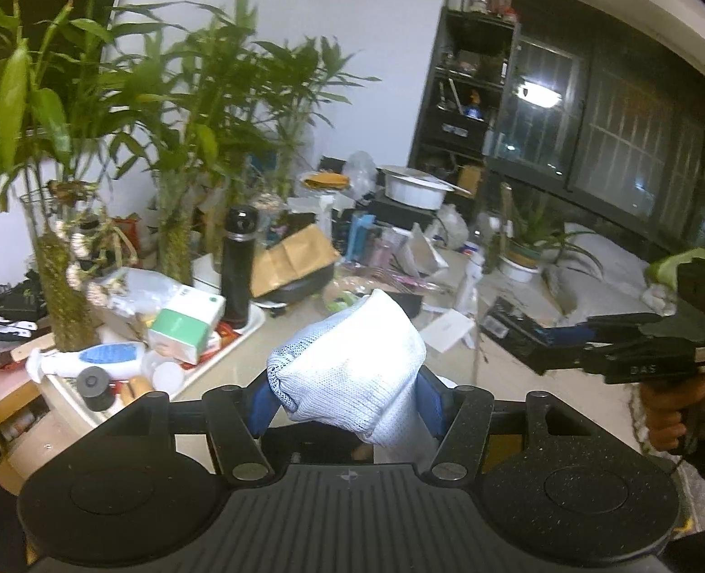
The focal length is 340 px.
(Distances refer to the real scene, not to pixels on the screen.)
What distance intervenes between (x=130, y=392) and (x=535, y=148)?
2393 millimetres

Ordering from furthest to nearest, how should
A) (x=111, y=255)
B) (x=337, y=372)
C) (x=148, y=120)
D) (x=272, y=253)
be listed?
1. (x=272, y=253)
2. (x=148, y=120)
3. (x=111, y=255)
4. (x=337, y=372)

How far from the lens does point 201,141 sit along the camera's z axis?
43.3cm

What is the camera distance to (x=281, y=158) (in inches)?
35.50

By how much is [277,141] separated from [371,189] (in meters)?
0.448

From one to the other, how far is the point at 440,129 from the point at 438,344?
1.087 m

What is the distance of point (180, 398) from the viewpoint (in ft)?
1.398

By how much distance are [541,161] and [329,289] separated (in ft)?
6.325

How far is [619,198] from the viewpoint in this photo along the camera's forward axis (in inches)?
68.61

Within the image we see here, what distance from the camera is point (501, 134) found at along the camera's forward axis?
1.307 metres

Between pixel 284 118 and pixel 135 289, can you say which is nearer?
pixel 135 289

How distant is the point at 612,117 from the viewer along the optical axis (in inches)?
61.88

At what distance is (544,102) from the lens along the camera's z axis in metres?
1.737

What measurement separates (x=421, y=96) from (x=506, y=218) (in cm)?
99.6

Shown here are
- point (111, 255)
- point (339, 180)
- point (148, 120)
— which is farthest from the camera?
point (339, 180)

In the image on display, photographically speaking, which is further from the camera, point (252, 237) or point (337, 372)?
point (252, 237)

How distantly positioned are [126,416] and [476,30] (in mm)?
1801

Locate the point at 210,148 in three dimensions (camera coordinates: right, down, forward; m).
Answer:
(-0.210, -0.207, 0.442)

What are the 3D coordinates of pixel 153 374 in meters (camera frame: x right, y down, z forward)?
(-0.269, 0.119, 0.388)

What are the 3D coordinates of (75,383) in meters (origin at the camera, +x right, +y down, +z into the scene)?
(-0.413, 0.142, 0.360)

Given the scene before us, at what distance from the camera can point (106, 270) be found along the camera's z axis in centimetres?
25.7

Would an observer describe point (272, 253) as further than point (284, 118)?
No

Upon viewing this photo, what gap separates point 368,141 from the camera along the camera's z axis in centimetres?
150.6
